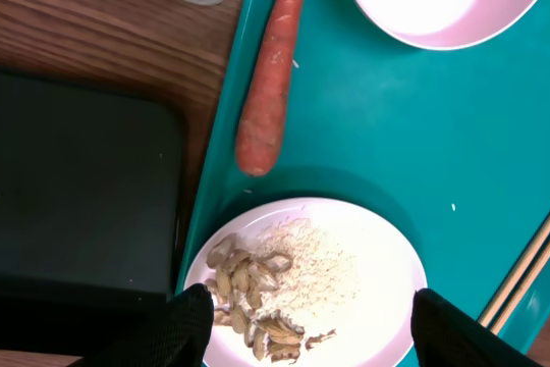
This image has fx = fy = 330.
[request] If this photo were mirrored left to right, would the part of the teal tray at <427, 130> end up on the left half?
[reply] yes
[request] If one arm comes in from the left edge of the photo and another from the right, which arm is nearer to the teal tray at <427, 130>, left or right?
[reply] right
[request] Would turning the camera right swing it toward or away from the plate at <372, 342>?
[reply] toward
